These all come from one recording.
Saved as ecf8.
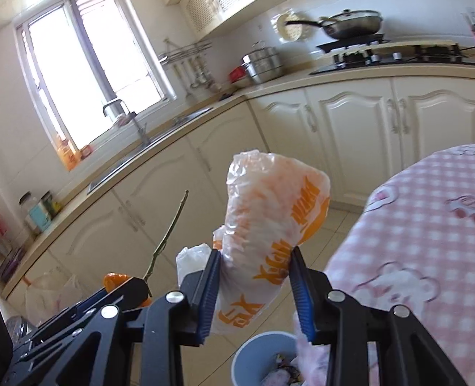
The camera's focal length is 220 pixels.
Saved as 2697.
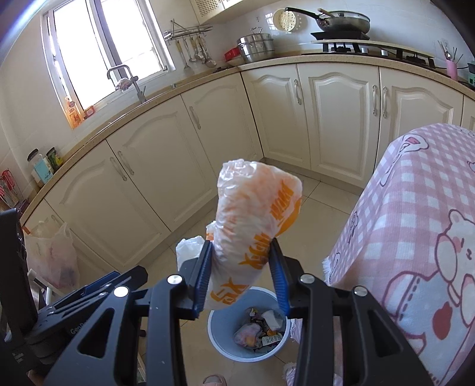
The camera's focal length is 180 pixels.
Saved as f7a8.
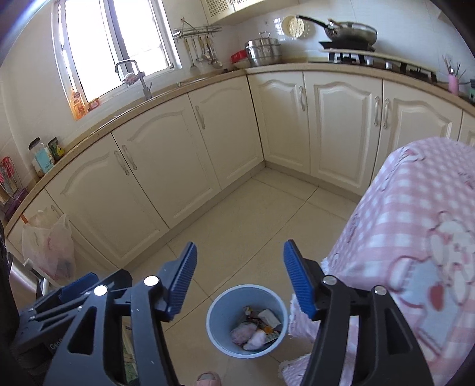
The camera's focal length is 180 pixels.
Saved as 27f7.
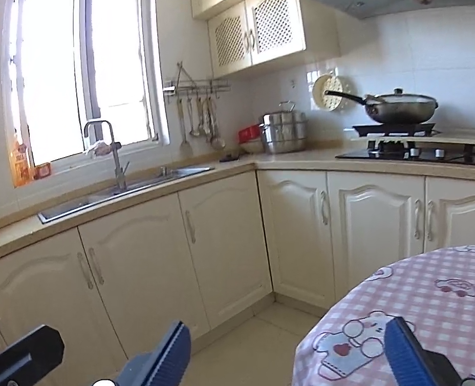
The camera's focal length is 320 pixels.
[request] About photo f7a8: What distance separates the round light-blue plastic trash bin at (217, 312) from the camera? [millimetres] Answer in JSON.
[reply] {"value_mm": 514}
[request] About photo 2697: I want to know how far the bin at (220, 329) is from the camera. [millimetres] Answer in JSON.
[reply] {"value_mm": 489}
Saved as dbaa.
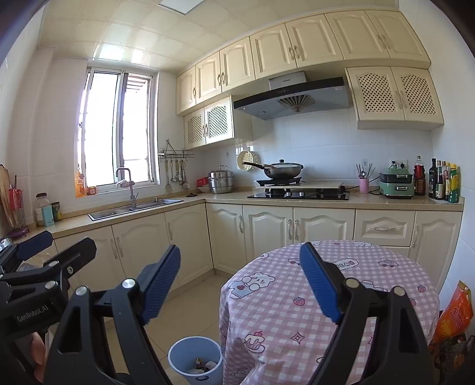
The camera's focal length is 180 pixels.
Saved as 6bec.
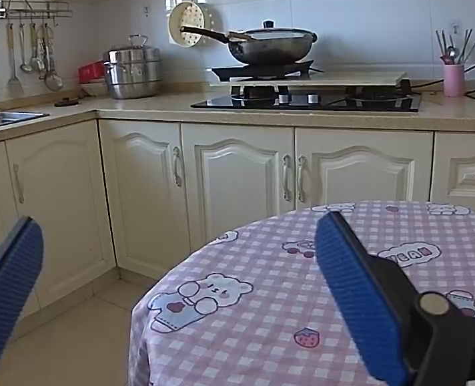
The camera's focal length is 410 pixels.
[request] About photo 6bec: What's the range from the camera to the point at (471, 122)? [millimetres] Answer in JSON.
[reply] {"value_mm": 937}
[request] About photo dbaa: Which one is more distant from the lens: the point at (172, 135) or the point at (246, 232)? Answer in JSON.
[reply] {"value": "point at (172, 135)"}
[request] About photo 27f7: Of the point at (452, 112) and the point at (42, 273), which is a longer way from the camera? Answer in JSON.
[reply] {"value": "point at (452, 112)"}
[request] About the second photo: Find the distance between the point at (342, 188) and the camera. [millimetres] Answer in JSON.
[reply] {"value_mm": 1007}
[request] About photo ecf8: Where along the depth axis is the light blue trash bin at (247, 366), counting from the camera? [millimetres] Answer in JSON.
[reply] {"value_mm": 571}
